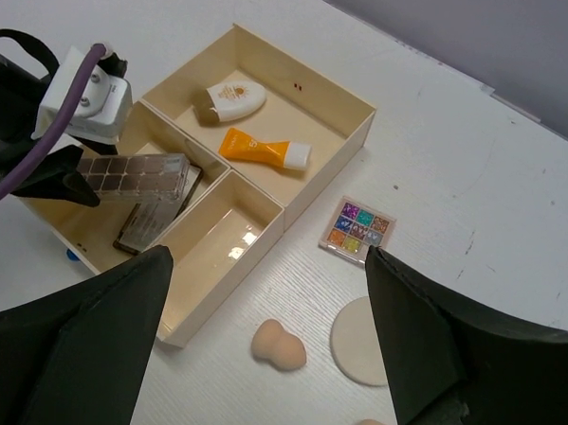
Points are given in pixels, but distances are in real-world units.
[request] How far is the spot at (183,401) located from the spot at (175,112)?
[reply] 13.7 inches
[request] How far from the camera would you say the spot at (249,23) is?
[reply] 23.3 inches
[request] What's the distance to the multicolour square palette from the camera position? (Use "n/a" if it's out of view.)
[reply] 17.2 inches
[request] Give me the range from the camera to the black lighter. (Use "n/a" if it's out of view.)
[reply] n/a
